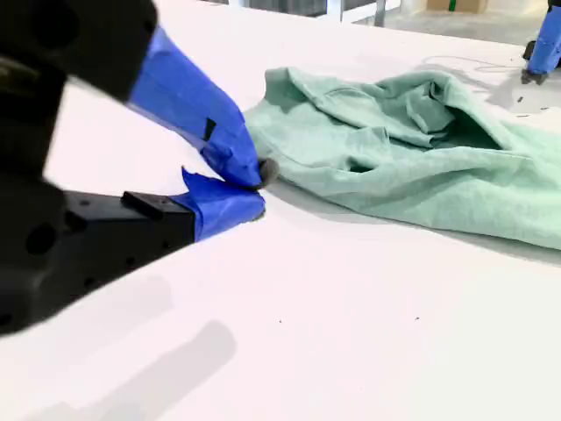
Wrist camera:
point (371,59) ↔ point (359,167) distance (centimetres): 21.6
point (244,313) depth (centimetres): 11.3
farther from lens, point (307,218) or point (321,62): point (321,62)
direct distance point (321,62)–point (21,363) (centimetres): 32.0
